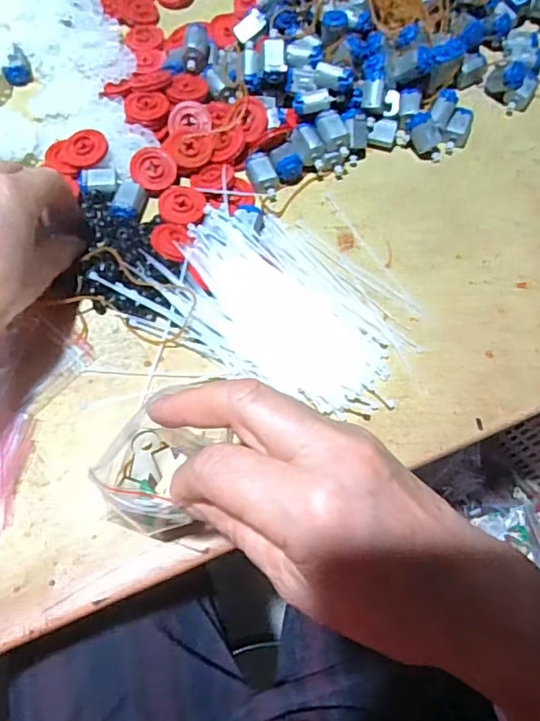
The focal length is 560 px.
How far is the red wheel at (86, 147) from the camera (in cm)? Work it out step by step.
Edge pixels: (64, 149), (108, 149)
Physical span ≈ 3.1 cm
Span in the image = 108 − 64 = 44 px
Depth = focal length × physical span ÷ span in the image = 560 × 3.1 ÷ 44 = 39.5 cm
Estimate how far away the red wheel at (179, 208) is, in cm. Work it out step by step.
Edge pixels: (158, 204), (206, 204)
Physical span ≈ 3.4 cm
Span in the image = 206 − 158 = 48 px
Depth = focal length × physical span ÷ span in the image = 560 × 3.4 ÷ 48 = 39.7 cm
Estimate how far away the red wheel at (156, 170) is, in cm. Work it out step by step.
Edge pixels: (129, 170), (177, 170)
Physical span ≈ 3.5 cm
Span in the image = 177 − 129 = 48 px
Depth = focal length × physical span ÷ span in the image = 560 × 3.5 ÷ 48 = 40.8 cm
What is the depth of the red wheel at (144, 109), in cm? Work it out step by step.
Edge pixels: (124, 109), (170, 109)
Physical span ≈ 3.4 cm
Span in the image = 170 − 124 = 46 px
Depth = focal length × physical span ÷ span in the image = 560 × 3.4 ÷ 46 = 41.4 cm
